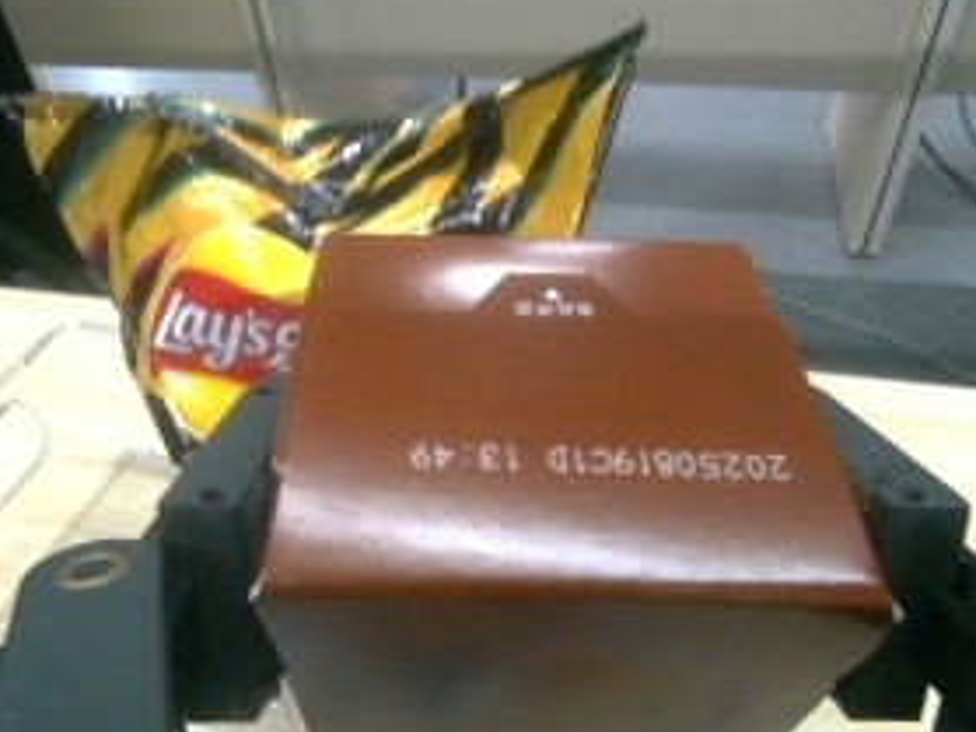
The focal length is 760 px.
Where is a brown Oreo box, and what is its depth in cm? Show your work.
Location: (575, 600)
Edge pixels: (274, 514), (855, 514)
Apparent size = 855 - 274 = 581 px
True size: about 5.4 cm
Distance = focal length * true size / apparent size = 760 * 5.4 / 581 = 7.1 cm
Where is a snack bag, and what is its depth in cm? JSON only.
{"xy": [204, 190], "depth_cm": 17.5}
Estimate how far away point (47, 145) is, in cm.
18.9
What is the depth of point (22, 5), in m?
1.527
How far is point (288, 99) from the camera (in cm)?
153.2
